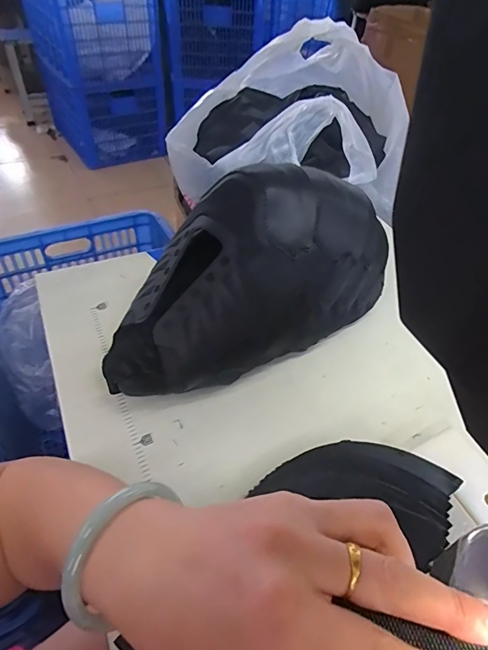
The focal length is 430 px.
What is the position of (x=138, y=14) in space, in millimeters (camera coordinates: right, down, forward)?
(-448, -1332, 1853)

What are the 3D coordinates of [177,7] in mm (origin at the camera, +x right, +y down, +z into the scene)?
(-283, -1381, 1873)

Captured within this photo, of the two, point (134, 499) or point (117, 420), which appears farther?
point (117, 420)

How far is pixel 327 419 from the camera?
450 millimetres

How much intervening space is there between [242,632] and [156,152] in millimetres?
2468

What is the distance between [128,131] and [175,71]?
382mm

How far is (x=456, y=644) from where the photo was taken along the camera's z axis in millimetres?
164

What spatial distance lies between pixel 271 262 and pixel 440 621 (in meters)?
0.29

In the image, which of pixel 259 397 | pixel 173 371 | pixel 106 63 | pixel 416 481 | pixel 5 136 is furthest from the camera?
pixel 5 136

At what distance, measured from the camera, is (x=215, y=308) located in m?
0.40

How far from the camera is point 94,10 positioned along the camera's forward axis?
5.698ft

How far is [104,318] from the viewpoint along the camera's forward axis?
21.27 inches

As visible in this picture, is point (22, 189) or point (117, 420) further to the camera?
point (22, 189)

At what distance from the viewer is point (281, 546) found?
157 millimetres

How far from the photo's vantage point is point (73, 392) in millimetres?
461

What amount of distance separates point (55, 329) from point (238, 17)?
2064 millimetres

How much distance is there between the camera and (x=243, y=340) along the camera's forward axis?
1.357 ft

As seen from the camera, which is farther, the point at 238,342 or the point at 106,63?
the point at 106,63

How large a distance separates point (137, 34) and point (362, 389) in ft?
6.68

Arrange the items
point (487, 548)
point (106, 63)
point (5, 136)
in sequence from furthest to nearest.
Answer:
point (5, 136)
point (106, 63)
point (487, 548)

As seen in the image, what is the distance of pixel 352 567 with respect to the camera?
160mm

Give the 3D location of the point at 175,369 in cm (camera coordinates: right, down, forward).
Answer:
(-6.3, 4.1, 41.3)

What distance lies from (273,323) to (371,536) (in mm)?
253
